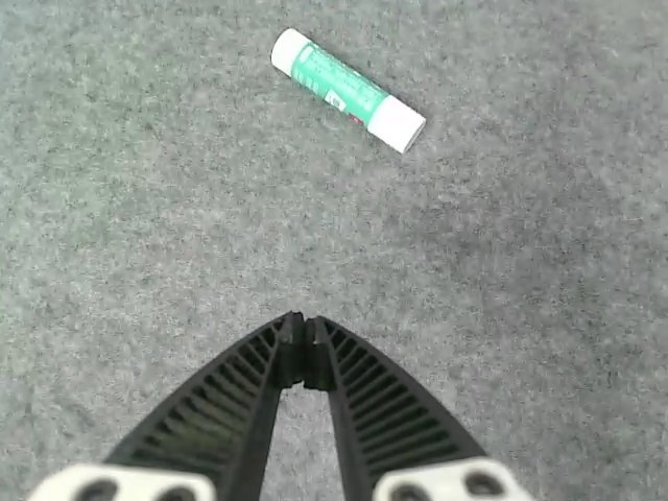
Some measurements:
Prompt: Looking at the picture, what's the actual width of the glue stick at column 348, row 89?
Response: 1.9 cm.

Prompt: From this vantage point, how far off is the glue stick at column 348, row 89?
1. 23.3 cm
2. 5.0 cm
3. 2.3 cm
4. 10.8 cm
Response: 1

Prompt: how long is the glue stick at column 348, row 89 actually, not in the image
1. 8.7 cm
2. 17.4 cm
Response: 1

